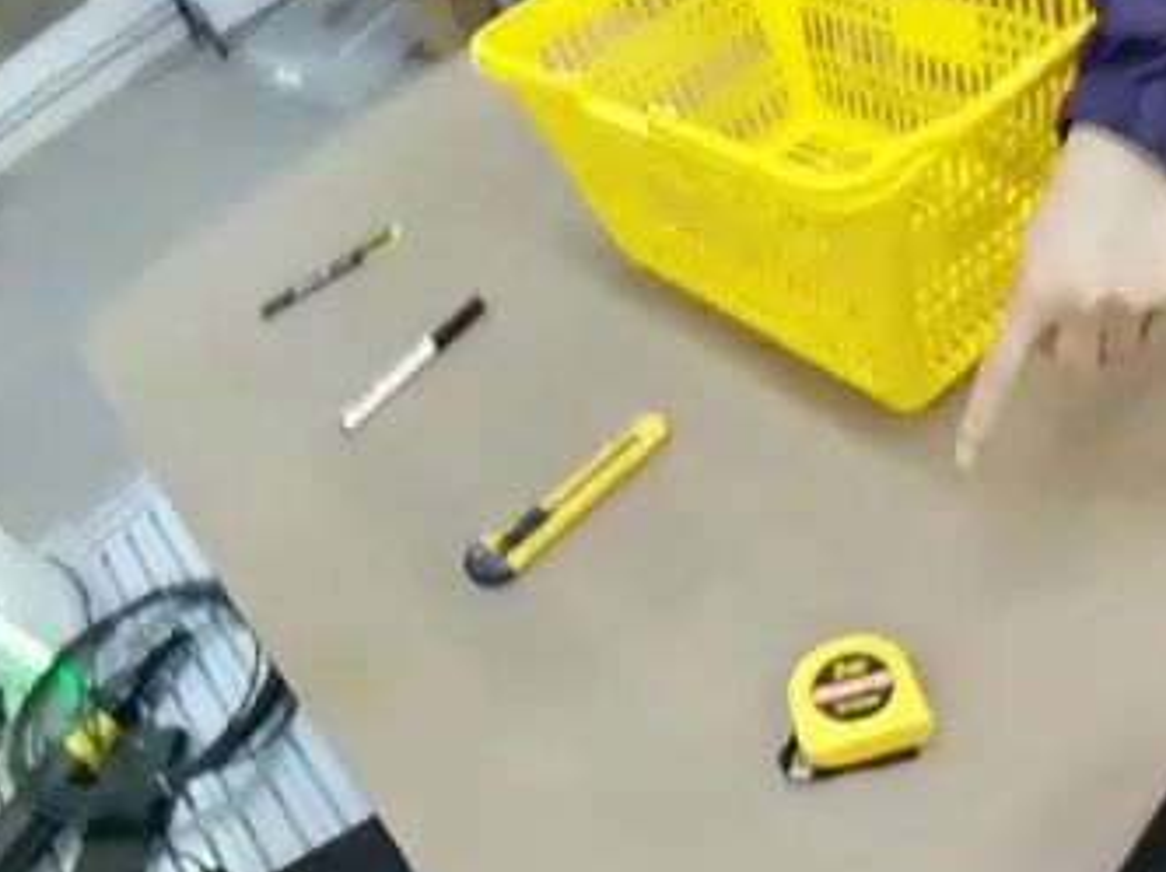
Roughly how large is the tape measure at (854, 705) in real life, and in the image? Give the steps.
Actual span ≈ 6.6 cm
Edges: (786, 705), (929, 705)
Apparent span = 929 − 786 = 143 px
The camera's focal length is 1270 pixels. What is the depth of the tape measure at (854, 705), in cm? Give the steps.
Distance = focal length × actual span ÷ apparent span = 1270 × 6.6 ÷ 143 = 58.6 cm
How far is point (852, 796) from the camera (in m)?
0.56
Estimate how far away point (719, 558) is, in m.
0.67
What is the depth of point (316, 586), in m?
0.78
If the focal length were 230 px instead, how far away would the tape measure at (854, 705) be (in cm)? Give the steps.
Distance = focal length × actual span ÷ apparent span = 230 × 6.6 ÷ 143 = 10.6 cm
